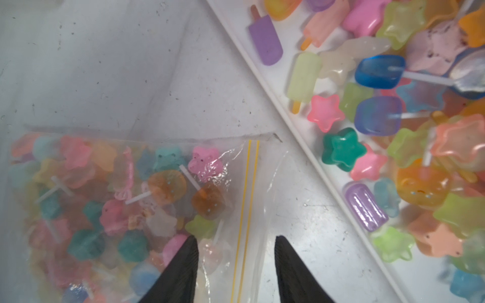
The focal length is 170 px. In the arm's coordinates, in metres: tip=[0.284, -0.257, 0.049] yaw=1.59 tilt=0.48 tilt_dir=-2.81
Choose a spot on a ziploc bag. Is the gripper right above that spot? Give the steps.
Ziploc bag: at (106, 204)
Where the gripper would land: (245, 223)
Error right in the image ≈ -0.098 m
Error up in the image ≈ 0.013 m
Image right, in the arm's axes = (cos(yaw), sin(yaw)) = (cos(1.59), sin(1.59)) = (-0.019, 1.000)
Image up, in the arm's axes = (-sin(yaw), cos(yaw)) = (-1.000, -0.019)
Move = error right × image right + error up × image up = -0.098 × (-0.019, 1.000) + 0.013 × (-1.000, -0.019) = (-0.011, -0.098) m
New position = tip + move = (0.284, -0.257) + (-0.011, -0.098) = (0.273, -0.355) m
Distance to move = √((-0.011)² + (-0.098)²) = 0.099 m
Lined up (within 0.02 m)? 0.099 ≥ 0.02, so no
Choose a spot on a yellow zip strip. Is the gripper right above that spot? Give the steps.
Yellow zip strip: at (241, 280)
Where the gripper would land: (245, 223)
Error right in the image ≈ -0.003 m
Error up in the image ≈ -0.042 m
Image right, in the arm's axes = (cos(yaw), sin(yaw)) = (cos(1.59), sin(1.59)) = (-0.019, 1.000)
Image up, in the arm's axes = (-sin(yaw), cos(yaw)) = (-1.000, -0.019)
Move = error right × image right + error up × image up = -0.003 × (-0.019, 1.000) + (-0.042) × (-1.000, -0.019) = (0.042, -0.002) m
New position = tip + move = (0.284, -0.257) + (0.042, -0.002) = (0.326, -0.259) m
Distance to move = √(0.042² + (-0.002)²) = 0.042 m
Lined up (within 0.02 m)? 0.042 ≥ 0.02, so no
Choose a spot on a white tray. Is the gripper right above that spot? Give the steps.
White tray: at (415, 282)
Where the gripper would land: (245, 223)
Error right in the image ≈ 0.109 m
Error up in the image ≈ -0.031 m
Image right, in the arm's axes = (cos(yaw), sin(yaw)) = (cos(1.59), sin(1.59)) = (-0.019, 1.000)
Image up, in the arm's axes = (-sin(yaw), cos(yaw)) = (-1.000, -0.019)
Move = error right × image right + error up × image up = 0.109 × (-0.019, 1.000) + (-0.031) × (-1.000, -0.019) = (0.029, 0.110) m
New position = tip + move = (0.284, -0.257) + (0.029, 0.110) = (0.313, -0.147) m
Distance to move = √(0.029² + 0.110²) = 0.114 m
Lined up (within 0.02 m)? 0.114 ≥ 0.02, so no
